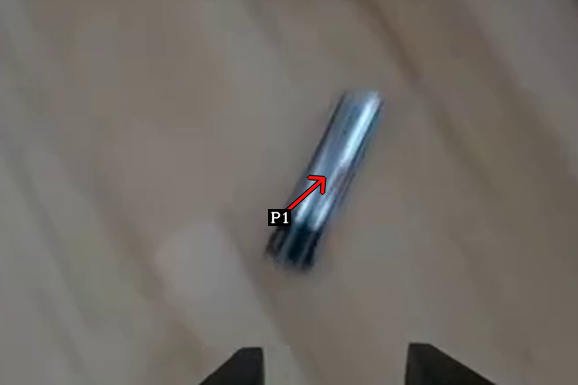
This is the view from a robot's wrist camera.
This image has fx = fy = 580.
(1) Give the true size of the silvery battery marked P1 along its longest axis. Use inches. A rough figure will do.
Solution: 2
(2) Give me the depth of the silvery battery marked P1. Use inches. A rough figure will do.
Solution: 6
